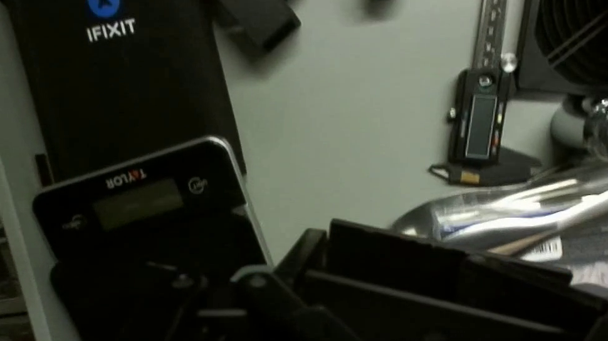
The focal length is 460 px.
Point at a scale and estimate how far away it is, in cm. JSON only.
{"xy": [156, 211], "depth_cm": 32.0}
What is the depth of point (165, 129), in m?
0.315
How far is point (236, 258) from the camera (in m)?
0.319
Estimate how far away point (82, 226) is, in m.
0.324
